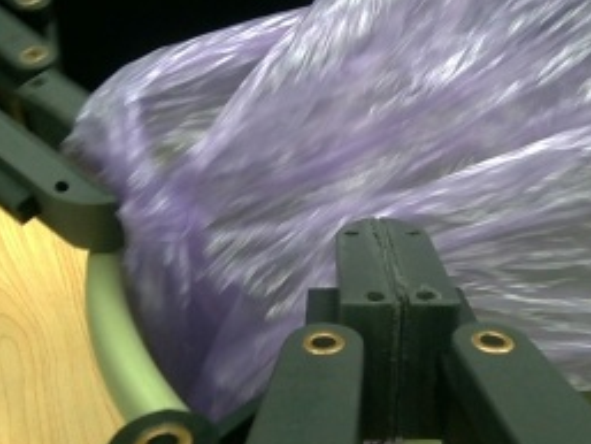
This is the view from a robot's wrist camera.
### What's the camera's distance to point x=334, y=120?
around 13.0 centimetres

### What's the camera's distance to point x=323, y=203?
around 12.5 centimetres

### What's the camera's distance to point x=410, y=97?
around 12.8 centimetres

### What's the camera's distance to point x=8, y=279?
around 39.6 centimetres

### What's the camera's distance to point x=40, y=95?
around 13.4 centimetres

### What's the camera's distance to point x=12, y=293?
around 38.5 centimetres

